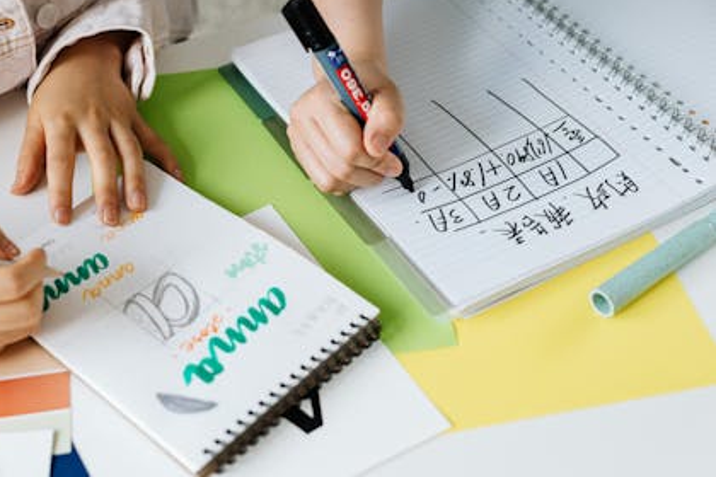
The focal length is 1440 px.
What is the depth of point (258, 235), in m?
0.916
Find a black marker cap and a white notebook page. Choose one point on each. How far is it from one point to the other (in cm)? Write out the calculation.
Black marker cap: pixel (307, 22), depth ~ 92.3 cm
White notebook page: pixel (190, 316), depth ~ 87.0 cm
Gap in the image plane ~ 19.8 cm
Depth gap = 92.3 - 87.0 = 5.3 cm
Straight-line distance = sqrt(gap in the image plane**2 + depth gap**2) = sqrt(19.8**2 + 5.3**2) = 20.5 cm
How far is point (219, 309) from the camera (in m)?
0.873
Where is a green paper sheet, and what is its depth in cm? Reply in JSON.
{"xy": [277, 183], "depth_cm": 97.7}
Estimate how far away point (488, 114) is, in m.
1.000
